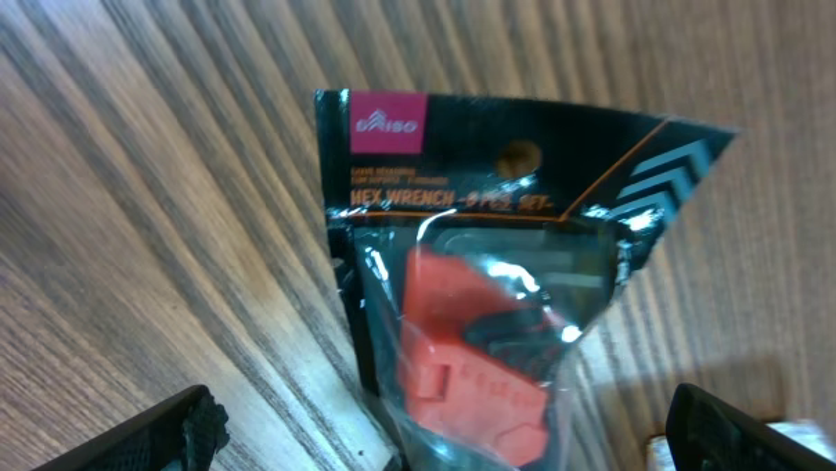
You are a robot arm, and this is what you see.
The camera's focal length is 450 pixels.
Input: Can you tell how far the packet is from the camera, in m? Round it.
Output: I'd estimate 0.10 metres.
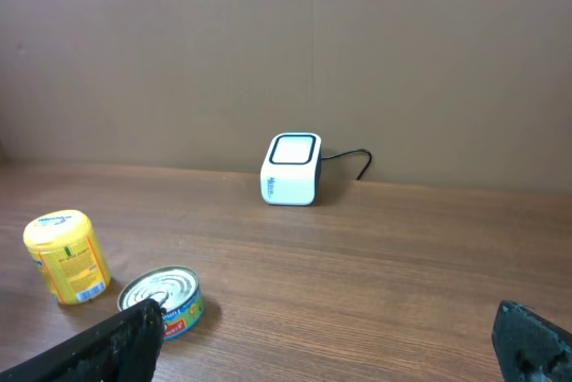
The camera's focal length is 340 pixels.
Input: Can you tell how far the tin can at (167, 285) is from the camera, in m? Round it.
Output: I'd estimate 0.34 metres.
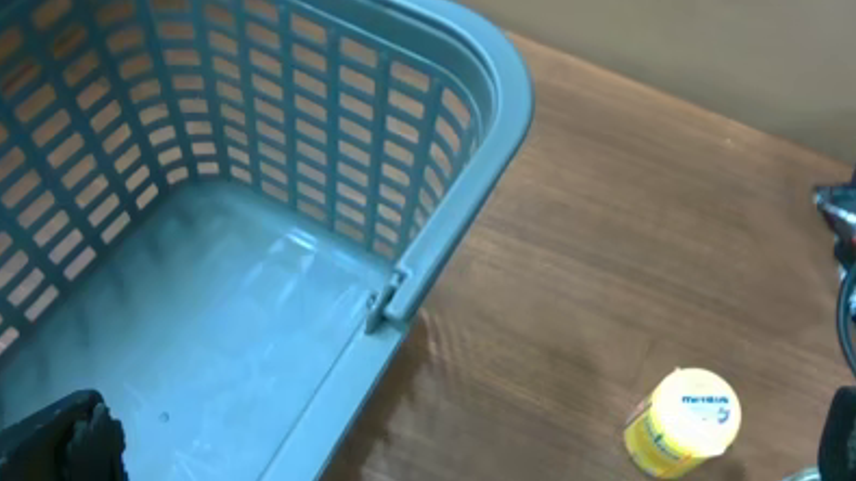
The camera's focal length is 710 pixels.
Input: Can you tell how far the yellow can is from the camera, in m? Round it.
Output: I'd estimate 0.46 metres.
